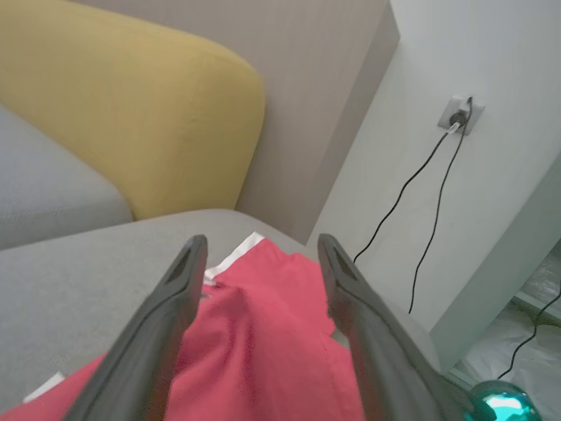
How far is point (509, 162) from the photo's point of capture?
78.1cm

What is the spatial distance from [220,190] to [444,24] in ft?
2.468

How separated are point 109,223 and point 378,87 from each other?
2.711 ft

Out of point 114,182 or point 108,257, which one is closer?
point 108,257

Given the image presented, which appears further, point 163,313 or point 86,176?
point 86,176

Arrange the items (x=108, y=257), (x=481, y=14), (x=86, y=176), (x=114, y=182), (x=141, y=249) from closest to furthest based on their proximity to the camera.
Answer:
(x=108, y=257) → (x=141, y=249) → (x=86, y=176) → (x=114, y=182) → (x=481, y=14)

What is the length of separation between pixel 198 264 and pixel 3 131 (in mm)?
797

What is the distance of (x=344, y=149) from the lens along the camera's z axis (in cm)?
89.4

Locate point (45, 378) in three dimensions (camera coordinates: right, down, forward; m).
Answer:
(-0.172, 0.123, 0.186)

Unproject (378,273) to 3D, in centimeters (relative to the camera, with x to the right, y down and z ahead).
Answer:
(33.5, 21.7, 98.3)

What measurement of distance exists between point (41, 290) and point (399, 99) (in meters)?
0.943

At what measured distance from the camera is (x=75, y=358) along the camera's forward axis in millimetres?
207

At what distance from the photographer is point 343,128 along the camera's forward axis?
2.633 feet

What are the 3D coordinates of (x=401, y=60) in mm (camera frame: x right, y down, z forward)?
(349, -435, 858)

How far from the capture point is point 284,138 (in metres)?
0.793

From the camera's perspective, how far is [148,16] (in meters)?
0.949

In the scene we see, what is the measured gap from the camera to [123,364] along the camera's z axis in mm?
58

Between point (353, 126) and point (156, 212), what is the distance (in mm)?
603

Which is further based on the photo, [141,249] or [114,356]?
[141,249]

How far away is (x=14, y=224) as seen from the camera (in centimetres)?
39.7

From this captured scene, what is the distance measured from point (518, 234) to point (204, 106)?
0.841 metres

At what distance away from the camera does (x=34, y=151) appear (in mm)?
563

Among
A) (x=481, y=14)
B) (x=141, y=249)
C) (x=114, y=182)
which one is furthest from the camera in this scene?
(x=481, y=14)
